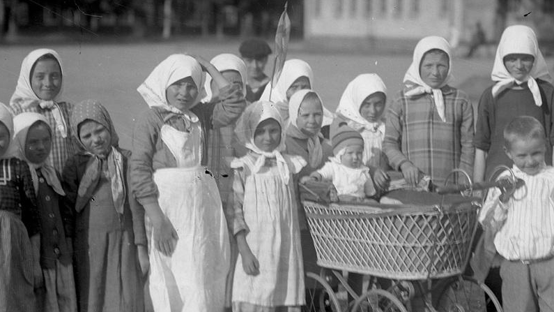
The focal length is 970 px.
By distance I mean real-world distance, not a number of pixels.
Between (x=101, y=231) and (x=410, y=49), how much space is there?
33.1 meters

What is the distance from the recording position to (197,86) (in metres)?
5.00

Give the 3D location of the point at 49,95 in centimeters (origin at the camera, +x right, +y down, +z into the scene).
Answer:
(-120, -31, 515)

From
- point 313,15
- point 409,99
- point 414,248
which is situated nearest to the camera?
point 414,248

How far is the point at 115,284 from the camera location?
485 centimetres

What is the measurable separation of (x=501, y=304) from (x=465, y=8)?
39795 mm

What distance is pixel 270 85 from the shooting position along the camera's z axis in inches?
219

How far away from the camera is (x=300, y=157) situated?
5295 millimetres

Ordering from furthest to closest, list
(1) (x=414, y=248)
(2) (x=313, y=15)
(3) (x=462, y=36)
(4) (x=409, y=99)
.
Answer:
(2) (x=313, y=15) > (3) (x=462, y=36) > (4) (x=409, y=99) > (1) (x=414, y=248)

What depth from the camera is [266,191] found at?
5.06 m

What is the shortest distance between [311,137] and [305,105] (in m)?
0.19

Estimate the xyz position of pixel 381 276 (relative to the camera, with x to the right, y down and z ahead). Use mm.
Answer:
(518, 594, 4767)

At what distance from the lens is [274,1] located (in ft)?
128

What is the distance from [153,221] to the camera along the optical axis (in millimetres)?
4854

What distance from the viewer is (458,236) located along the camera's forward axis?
4.73 metres

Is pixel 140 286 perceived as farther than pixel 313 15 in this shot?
No

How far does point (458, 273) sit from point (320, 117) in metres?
1.19

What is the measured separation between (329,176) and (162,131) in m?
0.95

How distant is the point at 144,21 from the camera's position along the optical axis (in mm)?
36559

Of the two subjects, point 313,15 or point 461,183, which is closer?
point 461,183

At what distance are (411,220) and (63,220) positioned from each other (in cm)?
172

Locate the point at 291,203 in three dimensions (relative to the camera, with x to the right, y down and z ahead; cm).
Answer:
(8, 25, 512)

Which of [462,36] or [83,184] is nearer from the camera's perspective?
[83,184]
